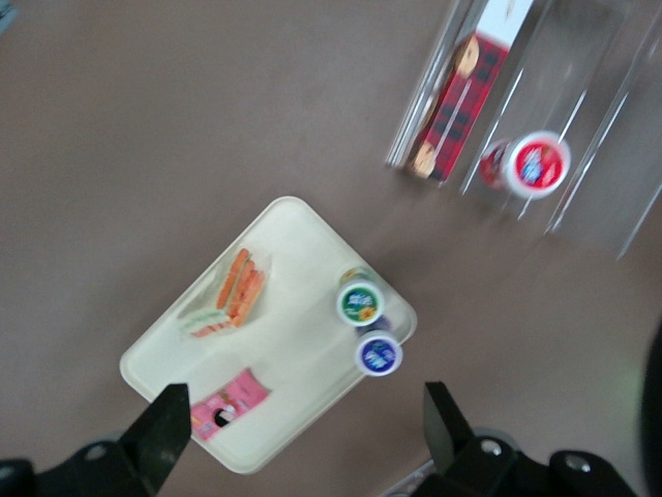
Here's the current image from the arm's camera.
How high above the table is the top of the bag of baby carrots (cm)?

It reaches 3.1 cm.

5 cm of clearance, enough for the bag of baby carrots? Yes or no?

No

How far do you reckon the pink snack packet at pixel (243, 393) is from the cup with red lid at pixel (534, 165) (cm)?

Roughly 46.4 cm.

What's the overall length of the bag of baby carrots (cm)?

15.0 cm or so.

